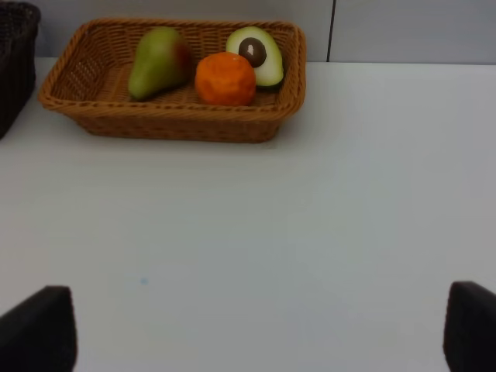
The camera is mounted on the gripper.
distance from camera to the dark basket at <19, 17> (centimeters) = 60
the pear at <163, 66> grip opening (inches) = 3
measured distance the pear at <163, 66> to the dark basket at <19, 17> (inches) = 8
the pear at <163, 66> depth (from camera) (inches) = 22
